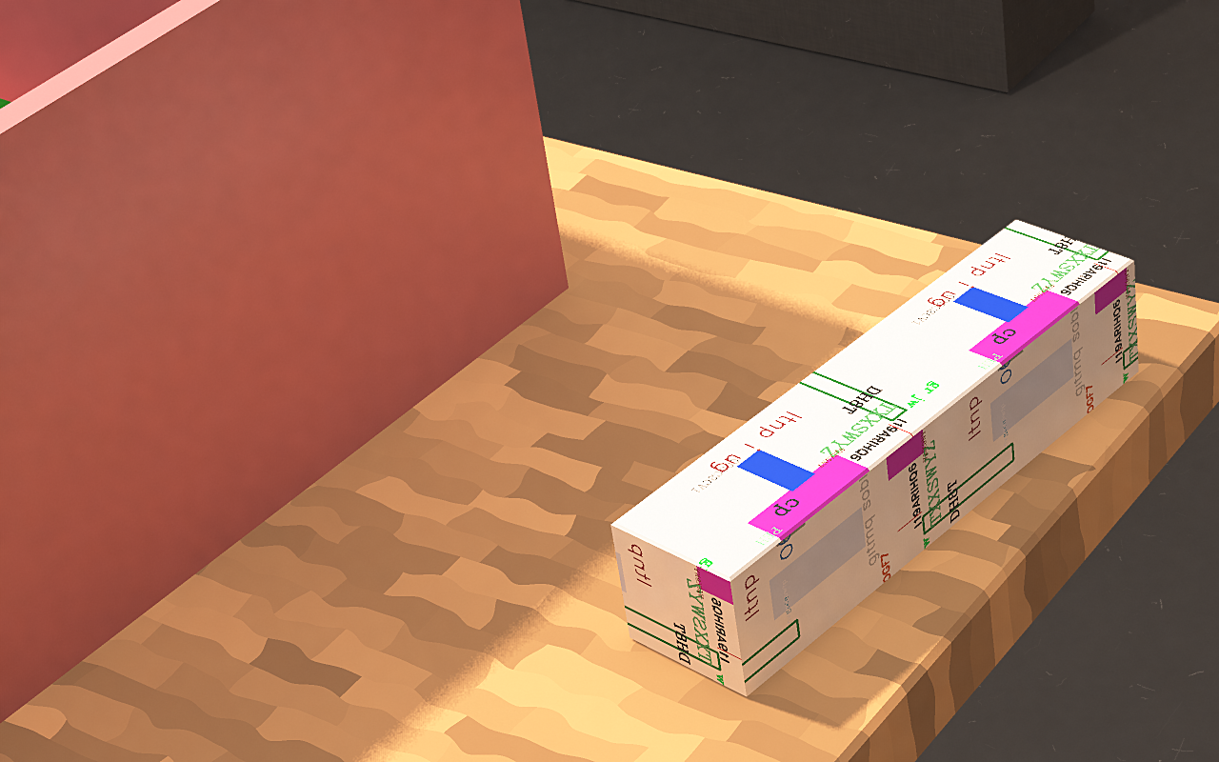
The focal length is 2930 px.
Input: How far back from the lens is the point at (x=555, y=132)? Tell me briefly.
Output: 2.495 metres, roughly.
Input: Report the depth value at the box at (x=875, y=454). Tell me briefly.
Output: Around 0.836 metres.
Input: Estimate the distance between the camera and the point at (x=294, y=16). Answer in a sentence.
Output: It's roughly 0.871 metres from the lens.
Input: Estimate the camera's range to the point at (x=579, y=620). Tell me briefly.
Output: Looks like 0.862 metres.
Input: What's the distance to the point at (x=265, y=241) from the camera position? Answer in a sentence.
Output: I'd estimate 0.888 metres.
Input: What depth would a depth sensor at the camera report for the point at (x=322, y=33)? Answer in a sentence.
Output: It's roughly 0.882 metres from the lens.
